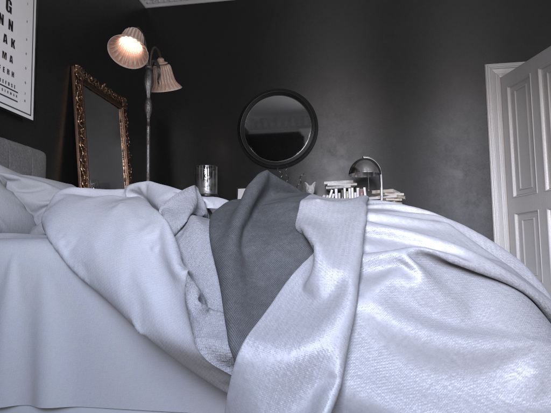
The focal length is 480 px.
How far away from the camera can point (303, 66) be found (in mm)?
5458

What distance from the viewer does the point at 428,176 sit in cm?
516

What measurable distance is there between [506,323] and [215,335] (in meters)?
0.71

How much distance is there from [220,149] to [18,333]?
4.14m

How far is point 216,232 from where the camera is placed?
141cm

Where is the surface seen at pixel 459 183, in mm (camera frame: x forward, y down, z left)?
(5113, -347, -1975)

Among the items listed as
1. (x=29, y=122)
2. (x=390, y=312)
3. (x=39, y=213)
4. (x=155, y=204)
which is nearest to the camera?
(x=390, y=312)

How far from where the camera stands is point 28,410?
153 cm

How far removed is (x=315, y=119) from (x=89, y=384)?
4288 millimetres

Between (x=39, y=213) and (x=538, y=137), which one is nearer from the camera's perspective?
(x=39, y=213)

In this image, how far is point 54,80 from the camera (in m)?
3.90

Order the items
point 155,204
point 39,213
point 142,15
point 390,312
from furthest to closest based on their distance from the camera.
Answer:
point 142,15, point 39,213, point 155,204, point 390,312

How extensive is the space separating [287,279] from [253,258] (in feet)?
0.39

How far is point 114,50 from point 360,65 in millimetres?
2764

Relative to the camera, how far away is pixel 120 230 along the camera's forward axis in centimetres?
151

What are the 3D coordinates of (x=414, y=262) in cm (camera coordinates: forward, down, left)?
(120, 12, -35)

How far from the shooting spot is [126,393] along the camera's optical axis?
4.86ft

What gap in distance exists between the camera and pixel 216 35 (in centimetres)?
564

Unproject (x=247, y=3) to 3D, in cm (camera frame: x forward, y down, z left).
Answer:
(561, -250, 33)

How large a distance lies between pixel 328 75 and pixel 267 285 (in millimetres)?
4563

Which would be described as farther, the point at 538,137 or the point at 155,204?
the point at 538,137

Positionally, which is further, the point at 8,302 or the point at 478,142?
the point at 478,142

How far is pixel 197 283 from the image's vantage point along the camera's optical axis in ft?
4.40
